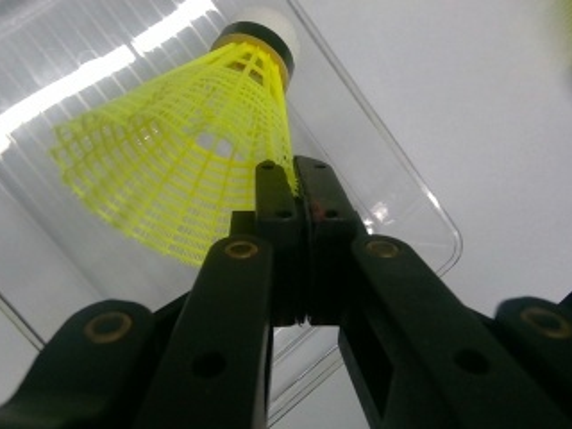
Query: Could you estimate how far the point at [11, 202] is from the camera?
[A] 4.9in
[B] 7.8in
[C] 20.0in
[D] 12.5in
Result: [B]
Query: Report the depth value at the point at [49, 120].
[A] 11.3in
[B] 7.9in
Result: [B]
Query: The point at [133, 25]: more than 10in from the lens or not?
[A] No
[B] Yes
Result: [A]
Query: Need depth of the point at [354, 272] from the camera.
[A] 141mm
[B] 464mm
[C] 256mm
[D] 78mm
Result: [D]
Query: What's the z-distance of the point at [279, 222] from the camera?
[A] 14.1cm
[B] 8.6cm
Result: [B]
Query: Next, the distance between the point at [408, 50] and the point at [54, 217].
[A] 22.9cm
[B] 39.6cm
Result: [A]
